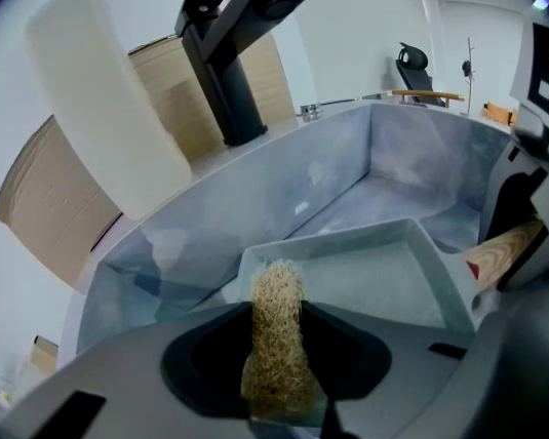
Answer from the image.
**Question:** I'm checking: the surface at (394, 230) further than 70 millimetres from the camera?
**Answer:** yes

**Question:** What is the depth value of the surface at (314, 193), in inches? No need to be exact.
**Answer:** 8 inches

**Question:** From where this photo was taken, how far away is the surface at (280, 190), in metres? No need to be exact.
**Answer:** 0.18 metres

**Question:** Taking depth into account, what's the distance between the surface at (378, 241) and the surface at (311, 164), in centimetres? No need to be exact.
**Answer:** 12 centimetres

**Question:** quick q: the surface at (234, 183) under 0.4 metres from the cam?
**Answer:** yes

